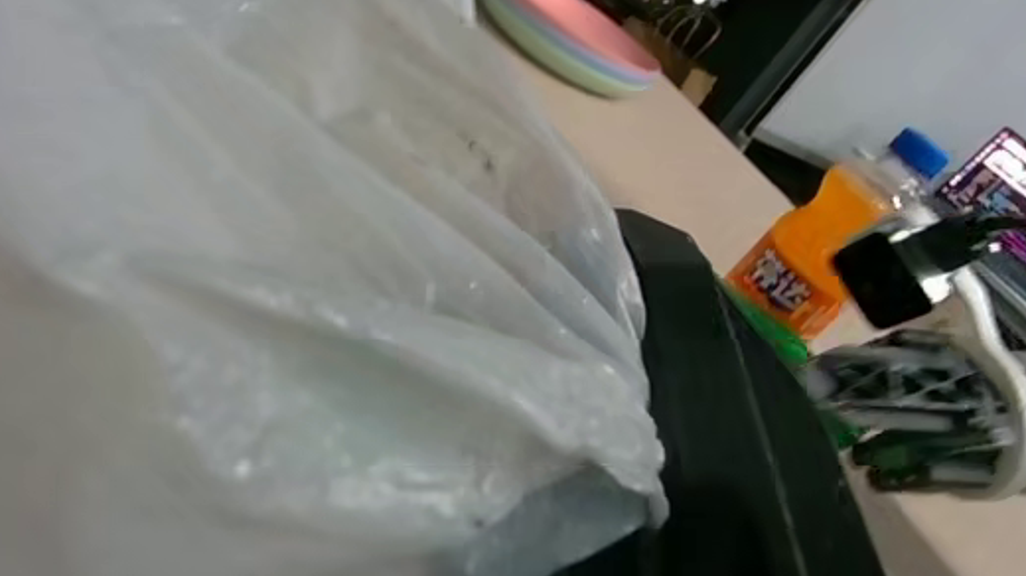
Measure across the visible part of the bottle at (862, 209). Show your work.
Actual size ~ 13.6 cm
Edge pixels: (766, 311), (928, 140)
Size in the image = sqrt((928 - 766)**2 + (311 - 140)**2) = 236 px
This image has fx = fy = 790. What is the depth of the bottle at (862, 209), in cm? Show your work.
Distance = focal length * actual size / size in the image = 790 * 13.6 / 236 = 45.5 cm
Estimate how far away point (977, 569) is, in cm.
41.2
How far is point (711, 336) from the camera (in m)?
0.065
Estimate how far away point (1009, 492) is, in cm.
30.2
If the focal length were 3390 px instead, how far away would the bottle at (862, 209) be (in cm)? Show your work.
Distance = focal length * actual size / size in the image = 3390 * 13.6 / 236 = 195.4 cm
